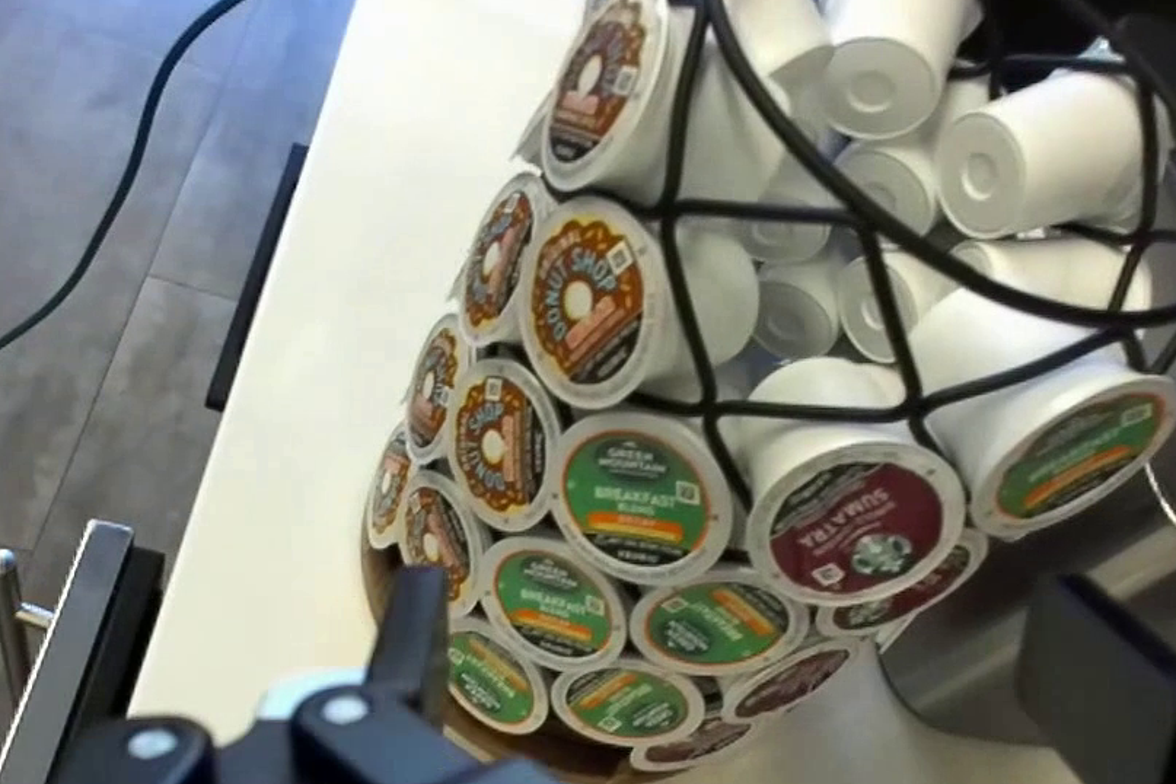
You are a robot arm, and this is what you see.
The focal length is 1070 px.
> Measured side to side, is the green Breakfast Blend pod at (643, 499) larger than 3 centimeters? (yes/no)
Yes
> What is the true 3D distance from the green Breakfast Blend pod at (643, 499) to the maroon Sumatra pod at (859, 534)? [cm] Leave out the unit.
5.4
